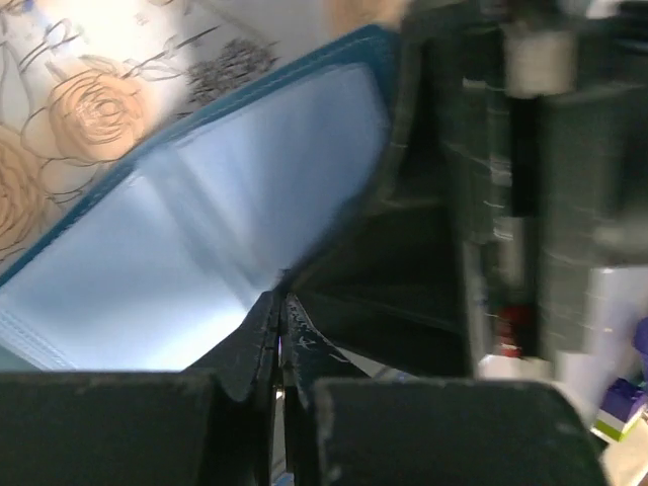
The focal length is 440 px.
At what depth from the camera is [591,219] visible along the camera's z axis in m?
0.09

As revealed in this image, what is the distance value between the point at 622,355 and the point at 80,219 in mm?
654

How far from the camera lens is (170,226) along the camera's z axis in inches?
5.69

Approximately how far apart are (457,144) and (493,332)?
0.187 ft

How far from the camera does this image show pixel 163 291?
0.497 feet

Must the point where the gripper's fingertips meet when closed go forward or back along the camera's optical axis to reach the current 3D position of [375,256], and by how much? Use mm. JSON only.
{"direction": "back", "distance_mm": 24}

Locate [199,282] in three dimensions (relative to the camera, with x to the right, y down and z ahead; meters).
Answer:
(-0.047, 0.015, 0.160)

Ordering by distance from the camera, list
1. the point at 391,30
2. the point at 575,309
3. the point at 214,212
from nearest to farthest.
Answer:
1. the point at 575,309
2. the point at 214,212
3. the point at 391,30

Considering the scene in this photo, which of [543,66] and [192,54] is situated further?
[192,54]

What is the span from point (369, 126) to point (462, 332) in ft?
0.31

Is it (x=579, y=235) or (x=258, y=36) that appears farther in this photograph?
(x=258, y=36)

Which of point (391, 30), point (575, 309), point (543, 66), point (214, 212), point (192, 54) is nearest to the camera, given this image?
point (543, 66)

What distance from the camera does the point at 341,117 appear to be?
17.4 cm

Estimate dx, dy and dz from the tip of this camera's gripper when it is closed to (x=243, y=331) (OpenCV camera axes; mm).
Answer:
(-4, 1, -44)

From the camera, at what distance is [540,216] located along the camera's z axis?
0.10 meters

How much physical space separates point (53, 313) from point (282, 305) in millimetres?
74

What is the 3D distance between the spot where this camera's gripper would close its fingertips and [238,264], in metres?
0.03

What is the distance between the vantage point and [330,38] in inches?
6.27

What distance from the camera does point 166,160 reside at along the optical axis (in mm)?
136

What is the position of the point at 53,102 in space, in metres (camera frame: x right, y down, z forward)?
(-0.074, -0.039, 0.113)

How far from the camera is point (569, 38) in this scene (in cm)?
7.1

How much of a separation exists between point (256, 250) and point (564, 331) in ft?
0.35

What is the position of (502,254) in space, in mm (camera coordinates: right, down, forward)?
(42, 3, 107)

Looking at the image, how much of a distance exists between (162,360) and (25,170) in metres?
0.08

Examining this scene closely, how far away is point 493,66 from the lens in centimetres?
7.8

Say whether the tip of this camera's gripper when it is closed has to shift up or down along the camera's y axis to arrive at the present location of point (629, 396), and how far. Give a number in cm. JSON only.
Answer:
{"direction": "down", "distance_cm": 17.9}

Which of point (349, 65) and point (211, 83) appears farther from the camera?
point (349, 65)
